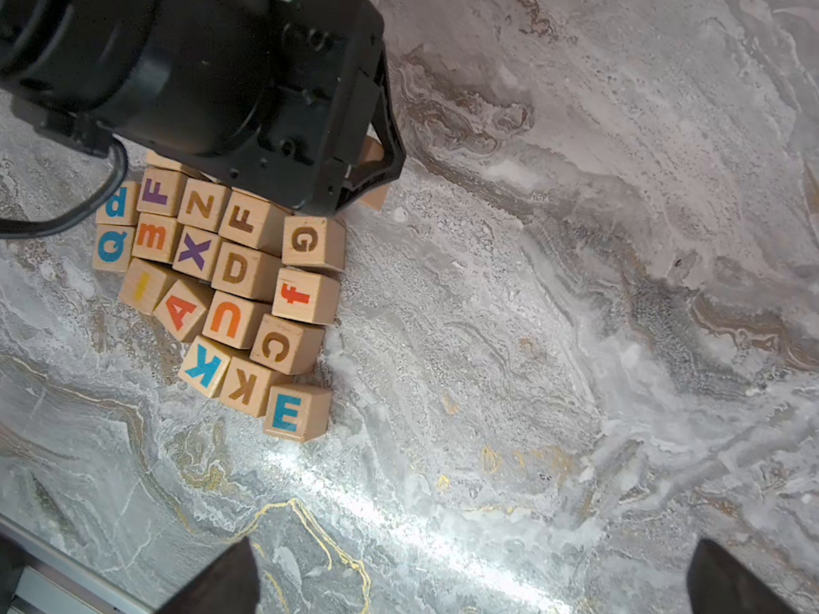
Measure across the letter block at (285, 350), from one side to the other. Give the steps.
Physical size ~ 3.1 cm
Edge pixels: (280, 371), (294, 322)
Size in pixels = sqrt((294 - 280)**2 + (371 - 322)**2) = 51 px
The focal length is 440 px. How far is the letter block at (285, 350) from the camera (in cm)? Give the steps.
Distance = focal length * physical size / size in pixels = 440 * 3.1 / 51 = 26.7 cm
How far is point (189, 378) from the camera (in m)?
0.289
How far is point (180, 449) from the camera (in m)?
0.319
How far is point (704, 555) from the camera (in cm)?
8.8
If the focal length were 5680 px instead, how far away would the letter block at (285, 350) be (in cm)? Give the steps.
Distance = focal length * physical size / size in pixels = 5680 * 3.1 / 51 = 345.3 cm
